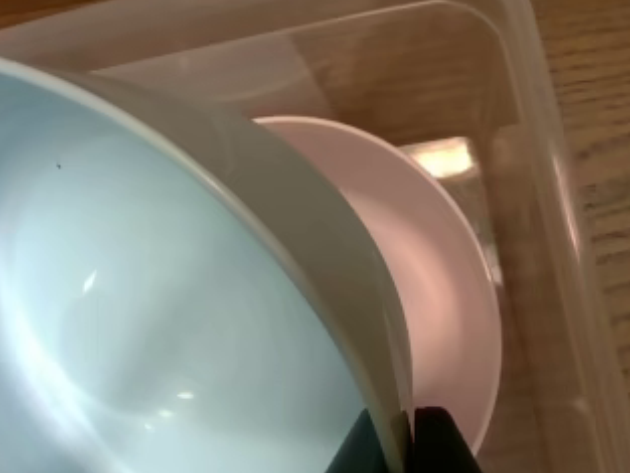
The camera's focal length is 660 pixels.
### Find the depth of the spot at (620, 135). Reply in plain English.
The depth is 205 millimetres.

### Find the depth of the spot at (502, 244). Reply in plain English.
The depth is 211 millimetres.

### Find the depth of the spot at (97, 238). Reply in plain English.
The depth is 142 millimetres.

